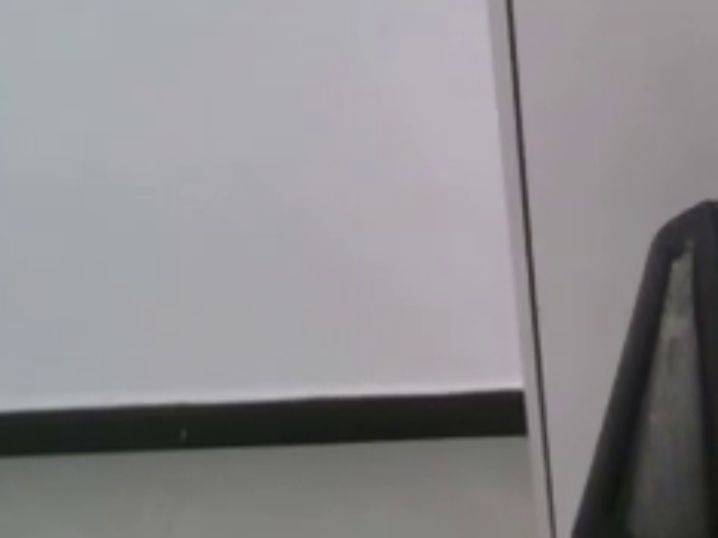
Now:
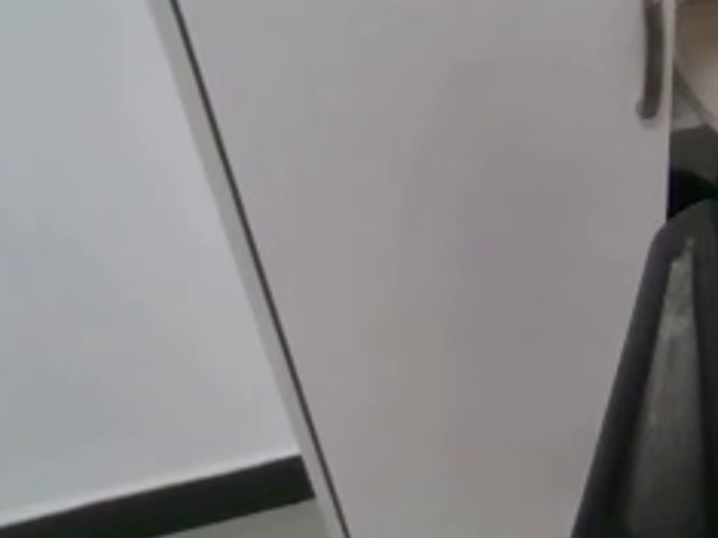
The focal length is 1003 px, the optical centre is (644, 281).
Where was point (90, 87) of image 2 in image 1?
[385, 1]
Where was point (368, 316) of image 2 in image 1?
[617, 252]
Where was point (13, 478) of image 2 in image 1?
[252, 361]
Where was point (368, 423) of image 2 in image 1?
[594, 360]
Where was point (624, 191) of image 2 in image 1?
out of view
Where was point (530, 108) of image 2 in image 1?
out of view
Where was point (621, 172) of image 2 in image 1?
out of view
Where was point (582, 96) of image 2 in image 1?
out of view
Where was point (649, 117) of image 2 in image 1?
out of view
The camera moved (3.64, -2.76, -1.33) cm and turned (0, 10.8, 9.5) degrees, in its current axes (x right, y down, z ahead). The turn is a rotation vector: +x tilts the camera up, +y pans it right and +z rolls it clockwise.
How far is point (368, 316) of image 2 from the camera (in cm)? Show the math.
Match in image 1: (617, 252)
Lens distortion: small
Corrected for the turn = (617, 252) rotated by (0, -10.8, -9.5) degrees = (421, 272)
Parallax in x = 421 − 368 = 53 px
Pixels from centre = 421 − 644 = -223 px
Depth = (focal length × move right − pixels from centre × move ahead) ÷ parallax = (1003 × 3.64 − (-223) × (-1.33)) ÷ 53 = (3650.92 − 296.59) ÷ 53 = 3354.33 ÷ 53 = 63.3 cm
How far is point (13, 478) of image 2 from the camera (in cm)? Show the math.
Match in image 1: (252, 361)
Lens distortion: too large to triangulate
Depth by eye ≈ 101.4 cm
